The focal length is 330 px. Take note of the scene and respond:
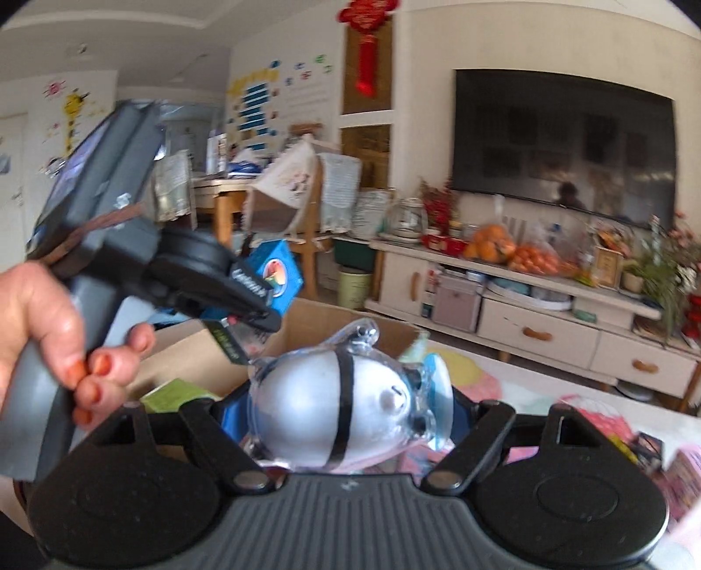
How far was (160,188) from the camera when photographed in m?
1.340

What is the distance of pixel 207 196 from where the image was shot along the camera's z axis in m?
1.473

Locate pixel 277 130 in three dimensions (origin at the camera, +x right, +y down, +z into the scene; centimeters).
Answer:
(-51.7, -125.8, 202.4)

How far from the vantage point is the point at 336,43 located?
5.113ft

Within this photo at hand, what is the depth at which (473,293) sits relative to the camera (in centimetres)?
123.0

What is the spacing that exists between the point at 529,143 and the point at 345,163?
90.2cm

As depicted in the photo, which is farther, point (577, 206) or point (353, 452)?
point (577, 206)

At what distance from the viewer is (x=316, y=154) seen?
1.467 m

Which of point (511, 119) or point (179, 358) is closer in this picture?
point (179, 358)

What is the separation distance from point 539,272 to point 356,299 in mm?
895

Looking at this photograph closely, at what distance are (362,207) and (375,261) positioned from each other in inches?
13.98

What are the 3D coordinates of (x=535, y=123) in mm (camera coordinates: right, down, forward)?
(814, -802, 1081)

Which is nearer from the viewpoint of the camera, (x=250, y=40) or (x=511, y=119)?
(x=511, y=119)

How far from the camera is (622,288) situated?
983 millimetres

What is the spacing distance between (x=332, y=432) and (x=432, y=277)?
131.9cm

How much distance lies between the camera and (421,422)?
0.098 m

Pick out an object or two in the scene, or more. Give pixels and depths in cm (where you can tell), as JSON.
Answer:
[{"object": "blue box", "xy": [276, 274]}, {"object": "cardboard box", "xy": [324, 318], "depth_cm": 42.6}, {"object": "clear round toy", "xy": [342, 408]}]

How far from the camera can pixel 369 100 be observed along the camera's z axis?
1.562m
